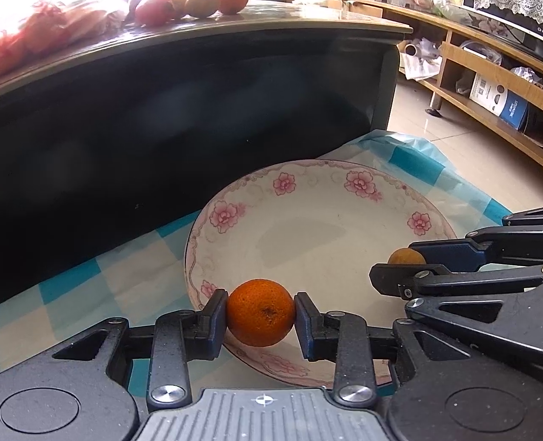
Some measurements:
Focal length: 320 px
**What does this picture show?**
A black gripper holds a small round orange object over a white plate with a pink floral rim, set on a blue and white checked cloth.

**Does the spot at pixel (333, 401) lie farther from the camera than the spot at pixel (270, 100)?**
no

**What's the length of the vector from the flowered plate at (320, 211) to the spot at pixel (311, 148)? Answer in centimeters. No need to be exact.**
about 8 centimetres

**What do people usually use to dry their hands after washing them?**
A towel

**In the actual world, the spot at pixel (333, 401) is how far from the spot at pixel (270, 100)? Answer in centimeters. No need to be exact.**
about 23 centimetres

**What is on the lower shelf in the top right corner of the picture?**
There is a white and blue box on the shelf.

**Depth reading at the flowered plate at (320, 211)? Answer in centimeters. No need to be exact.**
about 25 centimetres

